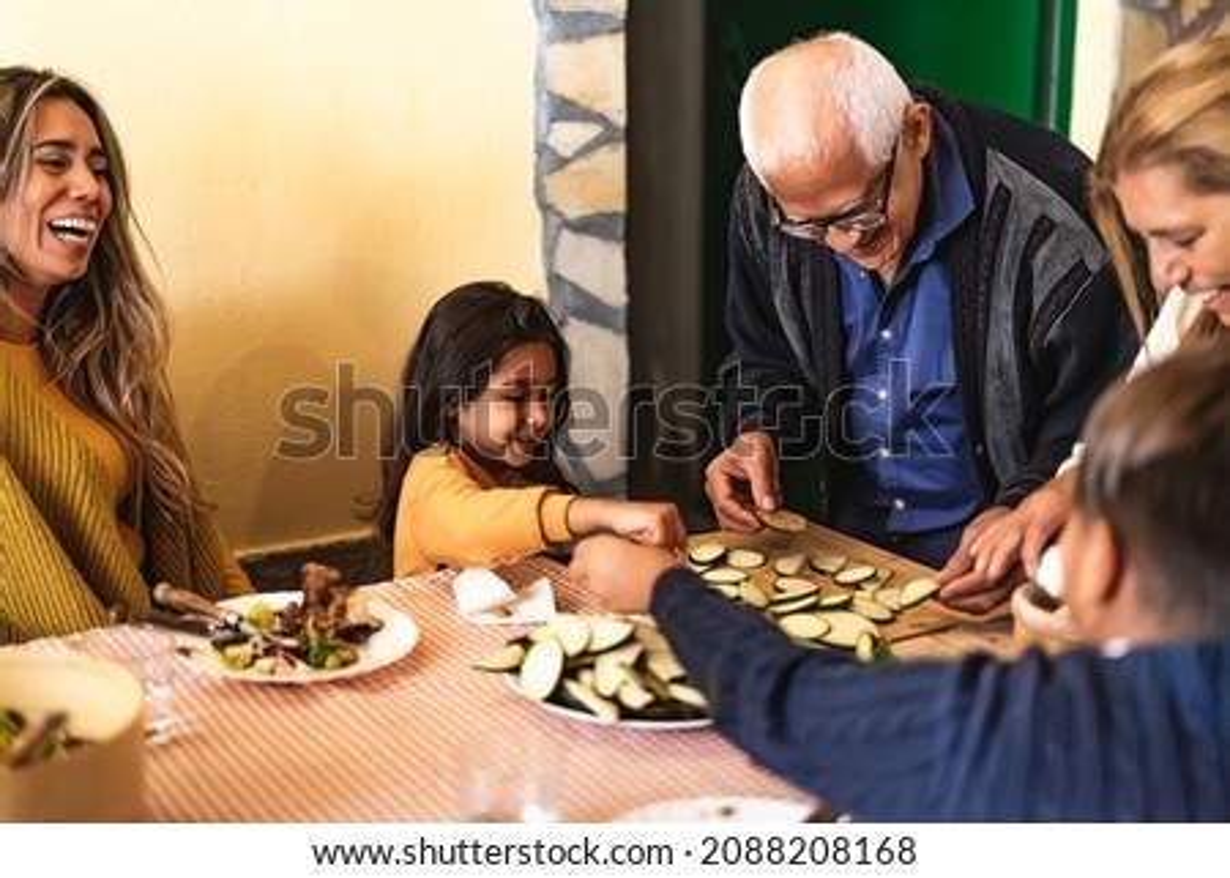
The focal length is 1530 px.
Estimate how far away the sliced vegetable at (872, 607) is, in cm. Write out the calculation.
Endpoints: (851, 598), (893, 619)
Actual size ≈ 5.5 cm
Size in pixels = √((893 − 851)² + (619 − 598)²) = 47 px
Distance from the camera = focal length × actual size ÷ size in pixels = 1530 × 5.5 ÷ 47 = 179.0 cm
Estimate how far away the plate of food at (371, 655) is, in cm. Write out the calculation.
Endpoints: (180, 639), (420, 637)
Actual size ≈ 25.7 cm
Size in pixels = √((420 − 180)² + (639 − 637)²) = 240 px
Distance from the camera = focal length × actual size ÷ size in pixels = 1530 × 25.7 ÷ 240 = 163.8 cm
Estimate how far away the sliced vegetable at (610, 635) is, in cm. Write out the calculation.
Endpoints: (591, 632), (633, 632)
Actual size ≈ 4.3 cm
Size in pixels = 633 − 591 = 42 px
Distance from the camera = focal length × actual size ÷ size in pixels = 1530 × 4.3 ÷ 42 = 156.6 cm
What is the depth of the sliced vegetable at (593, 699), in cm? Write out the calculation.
Endpoints: (563, 684), (619, 719)
Actual size ≈ 6.4 cm
Size in pixels = √((619 − 563)² + (719 − 684)²) = 66 px
Distance from the camera = focal length × actual size ÷ size in pixels = 1530 × 6.4 ÷ 66 = 148.4 cm
